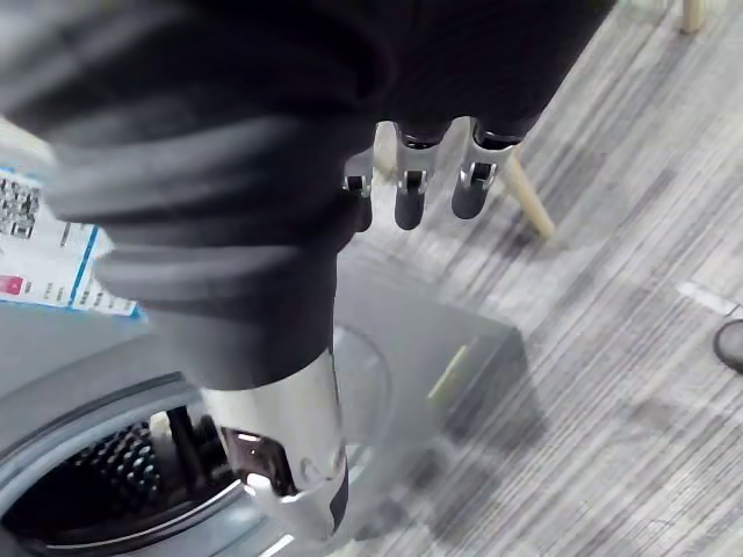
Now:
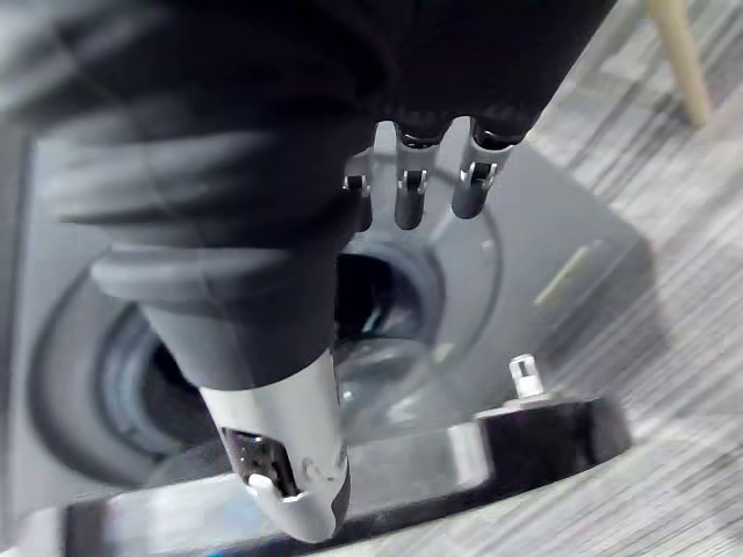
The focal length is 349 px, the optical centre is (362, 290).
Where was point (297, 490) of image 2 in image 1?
on the gripper
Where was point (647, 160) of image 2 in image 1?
[511, 262]
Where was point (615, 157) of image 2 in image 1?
[487, 256]
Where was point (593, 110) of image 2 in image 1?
hidden
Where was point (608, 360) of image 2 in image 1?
[500, 441]
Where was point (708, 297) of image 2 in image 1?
[570, 382]
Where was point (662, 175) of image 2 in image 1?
[524, 276]
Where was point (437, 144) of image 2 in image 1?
on the gripper
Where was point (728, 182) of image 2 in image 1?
[573, 284]
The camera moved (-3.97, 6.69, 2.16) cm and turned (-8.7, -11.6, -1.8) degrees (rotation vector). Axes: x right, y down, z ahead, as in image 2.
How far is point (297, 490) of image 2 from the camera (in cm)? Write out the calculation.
Match in image 1: it moves with the camera, so can't triangulate
Depth: about 7.3 cm
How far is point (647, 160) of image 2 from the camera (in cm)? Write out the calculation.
Match in image 1: (511, 262)
Lens distortion: small
With the camera's turn undone = (511, 262) rotated by (8.7, 11.6, 1.8) degrees = (611, 207)
Disparity in y = 207 - 160 = 47 px
Pixels from centre = 207 - 290 = -83 px
Depth = (focal length * move down - pixels from centre * move ahead) / disparity = (349 * 6.69 - (-83) * 2.16) / 47 = (2334.81 - (-179.28)) / 47 = 2514.09 / 47 = 53.5 cm
